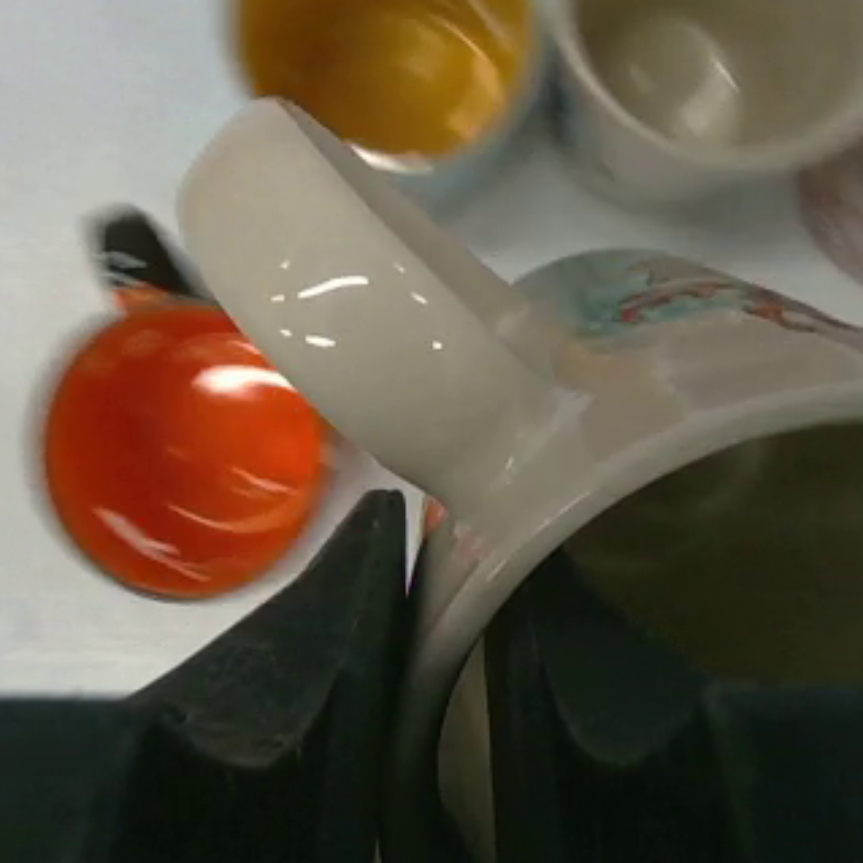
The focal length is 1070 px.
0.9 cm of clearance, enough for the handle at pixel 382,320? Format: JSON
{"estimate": false}

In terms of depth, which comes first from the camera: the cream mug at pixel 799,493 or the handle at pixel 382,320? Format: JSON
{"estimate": "handle"}

